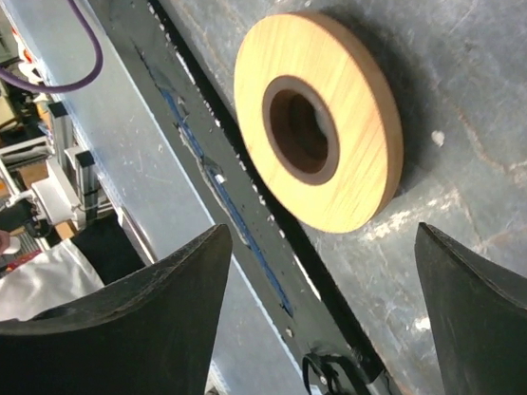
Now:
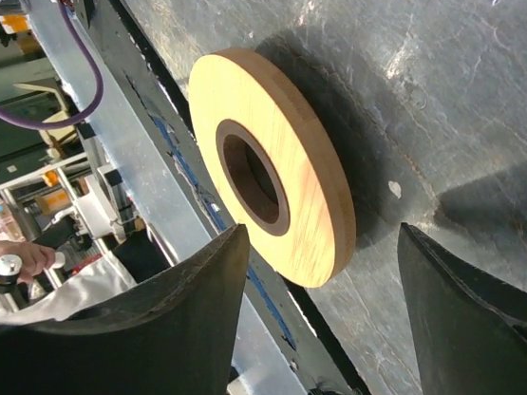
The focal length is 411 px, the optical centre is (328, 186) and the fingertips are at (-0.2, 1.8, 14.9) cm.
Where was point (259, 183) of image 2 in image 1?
[297, 140]
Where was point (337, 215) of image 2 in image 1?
[392, 154]
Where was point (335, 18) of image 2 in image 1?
out of view
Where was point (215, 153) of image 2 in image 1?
[257, 110]
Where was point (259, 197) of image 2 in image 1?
[296, 152]
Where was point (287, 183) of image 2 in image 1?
[342, 130]
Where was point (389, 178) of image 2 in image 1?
[434, 128]
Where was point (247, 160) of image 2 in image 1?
[288, 118]
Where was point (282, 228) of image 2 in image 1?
[326, 176]
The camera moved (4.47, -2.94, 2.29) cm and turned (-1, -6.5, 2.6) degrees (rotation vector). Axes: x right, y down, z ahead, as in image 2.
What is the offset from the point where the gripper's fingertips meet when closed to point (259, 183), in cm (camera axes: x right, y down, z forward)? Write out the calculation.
Same point in image 1: (297, 140)
Lens distortion: small
Without the rotation = (297, 140) rotated by (1, 6.5, -2.6) degrees = (341, 133)
Disparity in x = 341 - 259 = 82 px
Pixels from centre = 341 - 328 = 13 px
Depth = (focal length × move right - pixels from centre × move ahead) / disparity = (411 × 4.47 - 13 × 2.29) / 82 = (1837.17 - 29.77) / 82 = 1807.4 / 82 = 22.0 cm
Right of the camera = (x - centre x) × depth / focal length = (259 - 328) × 22.0 / 411 = -3.7 cm
Down from the camera = (y - centre y) × depth / focal length = (183 - 186) × 22.0 / 411 = -0.2 cm
From the fingertips = (right, down, depth) - fingertips = (-3.7, -0.2, 22.0) - (-0.2, 1.8, 14.9) = (-3.5, -2.0, 7.1) cm
Is that point where the fingertips would close? no
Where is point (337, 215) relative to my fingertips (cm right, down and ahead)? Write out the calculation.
Same point in image 1: (392, 154)
Lens distortion: small
Without the rotation = (392, 154) rotated by (1, 6.5, -2.6) degrees = (439, 142)
Disparity in x = 439 - 337 = 102 px
Pixels from centre = 439 - 328 = 111 px
Depth = (focal length × move right - pixels from centre × move ahead) / disparity = (411 × 4.47 - 111 × 2.29) / 102 = (1837.17 - 254.19) / 102 = 1582.98 / 102 = 15.5 cm
Right of the camera = (x - centre x) × depth / focal length = (337 - 328) × 15.5 / 411 = 0.3 cm
Down from the camera = (y - centre y) × depth / focal length = (215 - 186) × 15.5 / 411 = 1.1 cm
From the fingertips = (right, down, depth) - fingertips = (0.3, 1.1, 15.5) - (-0.2, 1.8, 14.9) = (0.5, -0.7, 0.6) cm
Is that point where the fingertips would close? maybe
